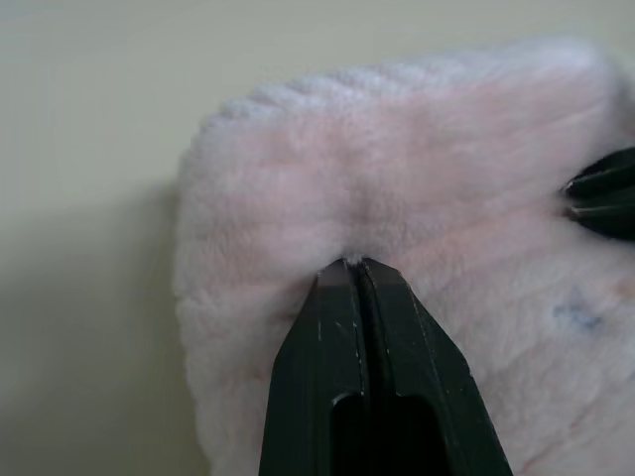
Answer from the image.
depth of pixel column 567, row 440 72 mm
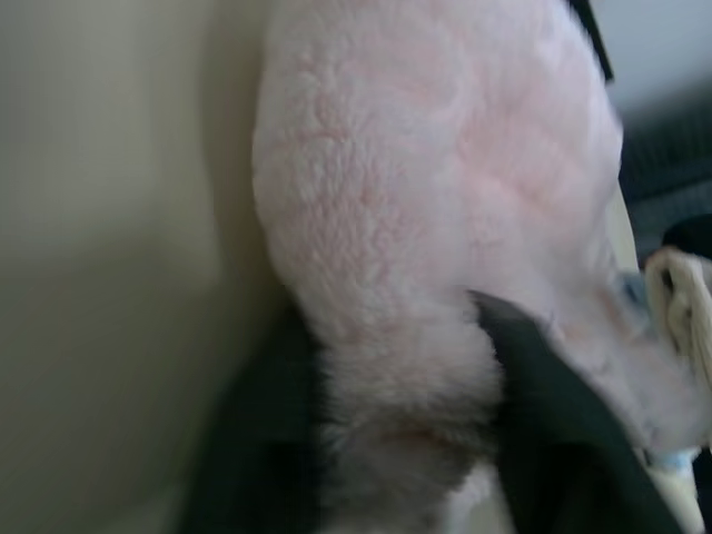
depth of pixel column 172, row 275 74 mm
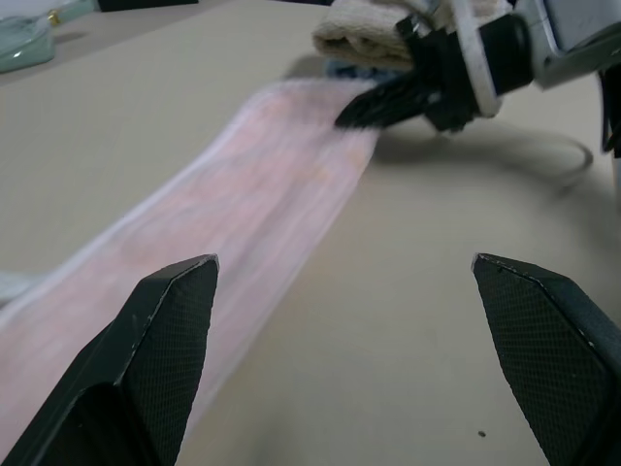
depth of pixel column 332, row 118 303 mm
